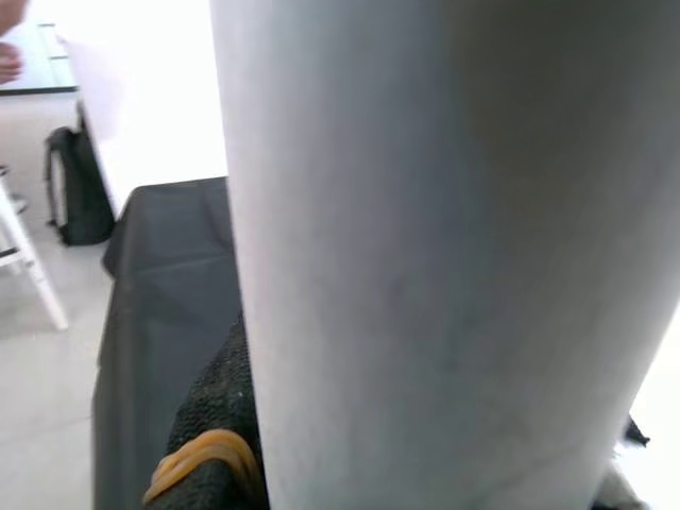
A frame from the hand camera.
- Estimate depth: the leg seen at (446,256). Tell me briefly.
- Looks like 47 mm.
- Estimate depth: the point at (618,22). Tell me briefly.
- Looks like 40 mm.
- Estimate depth: the point at (290,44). Tell me briefly.
- Looks like 45 mm.
- Estimate depth: the point at (572,238). Tell me briefly.
- Looks like 46 mm.
- Estimate depth: the point at (31,430). Tell me briefly.
- Looks like 892 mm.
- Estimate depth: the point at (364,366). Tell me briefly.
- Looks like 55 mm.
- If you stretched a string from the point at (364,366) straight to the leg seen at (446,256), how long would it be? Tell me briefly.
- Roughly 18 mm.
